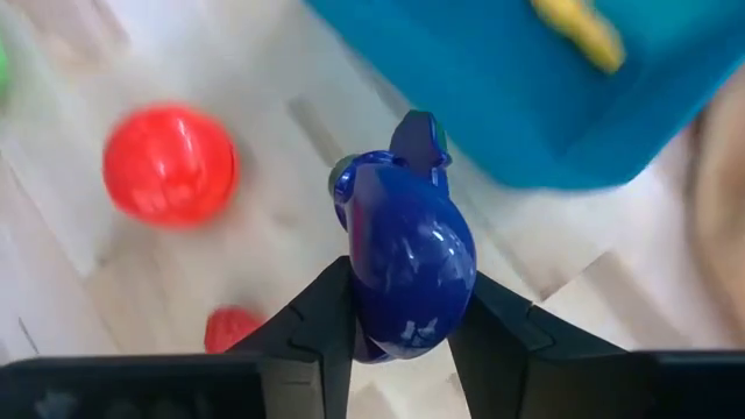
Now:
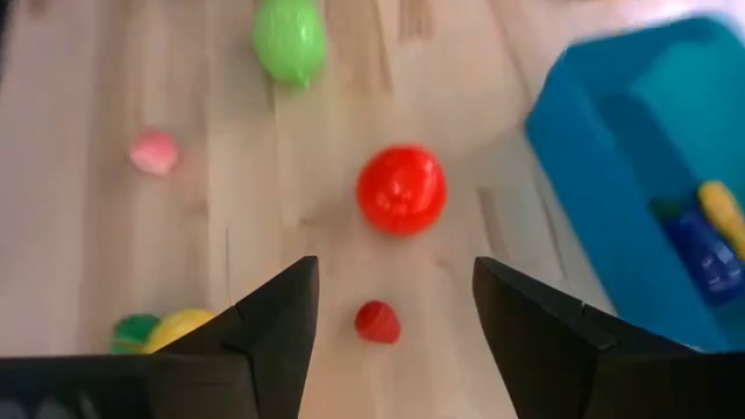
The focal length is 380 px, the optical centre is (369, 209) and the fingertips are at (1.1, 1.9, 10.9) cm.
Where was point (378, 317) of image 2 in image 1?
[218, 330]
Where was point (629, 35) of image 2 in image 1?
out of view
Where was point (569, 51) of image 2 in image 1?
out of view
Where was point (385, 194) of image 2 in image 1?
[145, 188]
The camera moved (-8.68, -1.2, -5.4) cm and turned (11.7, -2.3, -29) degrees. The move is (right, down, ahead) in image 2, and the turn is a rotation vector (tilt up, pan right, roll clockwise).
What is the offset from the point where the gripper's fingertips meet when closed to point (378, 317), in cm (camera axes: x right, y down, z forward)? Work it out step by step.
Match in image 1: (218, 330)
Lens distortion: small
Corrected for the turn = (218, 330) rotated by (-11.7, 2.3, 29) degrees = (164, 323)
Shift in x = 164 - 378 = -214 px
Pixels from centre = 164 - 369 = -205 px
Depth = (focal length * move right - pixels from centre * move ahead) / shift = (380 * (-8.68) - (-205) * (-5.4)) / (-214) = (-3298.4 - 1107) / (-214) = -4405.4 / (-214) = 20.6 cm
Right of the camera = (x - centre x) * depth / focal length = (378 - 369) * 20.6 / 380 = 0.5 cm
Down from the camera = (y - centre y) * depth / focal length = (317 - 209) * 20.6 / 380 = 5.9 cm
Offset = (right, down, depth) - fingertips = (0.5, 5.9, 20.6) - (1.1, 1.9, 10.9) = (-0.6, 4.0, 9.7) cm
Between the fingers? no
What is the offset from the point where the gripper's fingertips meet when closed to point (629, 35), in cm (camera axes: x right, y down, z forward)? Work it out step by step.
Match in image 1: out of view, so can't triangulate
Estimated depth: about 22.7 cm
Right of the camera: about 15.7 cm
Down from the camera: about -10.5 cm
Offset = (right, down, depth) - fingertips = (15.7, -10.5, 22.7) - (1.1, 1.9, 10.9) = (14.6, -12.4, 11.8) cm
Between the fingers? no
